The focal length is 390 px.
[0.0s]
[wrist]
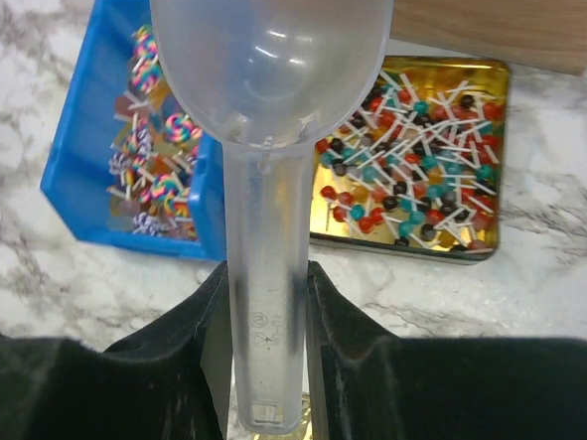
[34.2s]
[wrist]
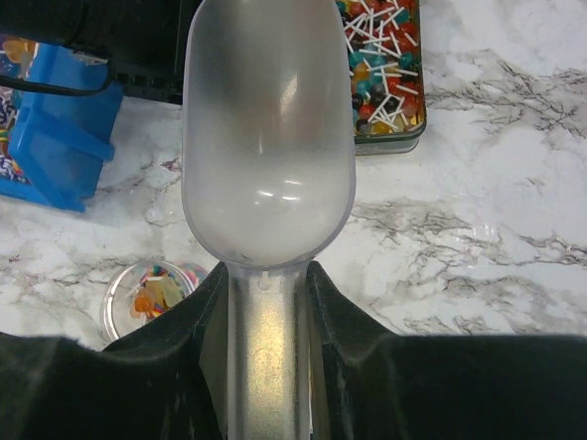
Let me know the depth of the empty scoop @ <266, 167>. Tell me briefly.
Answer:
Looks like 12.3 cm.
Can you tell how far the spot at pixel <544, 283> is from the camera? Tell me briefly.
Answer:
About 32.5 cm.
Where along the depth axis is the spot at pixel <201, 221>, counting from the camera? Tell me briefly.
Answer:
I'd estimate 12.2 cm.
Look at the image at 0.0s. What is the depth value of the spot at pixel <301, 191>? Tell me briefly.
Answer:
11.0 cm from the camera.
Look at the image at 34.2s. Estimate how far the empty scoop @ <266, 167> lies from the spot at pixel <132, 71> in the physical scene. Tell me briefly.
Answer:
Close to 19.5 cm.
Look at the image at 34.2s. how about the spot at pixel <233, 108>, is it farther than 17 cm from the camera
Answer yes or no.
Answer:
no
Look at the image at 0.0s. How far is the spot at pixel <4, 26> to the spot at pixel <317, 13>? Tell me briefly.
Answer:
~65.4 cm
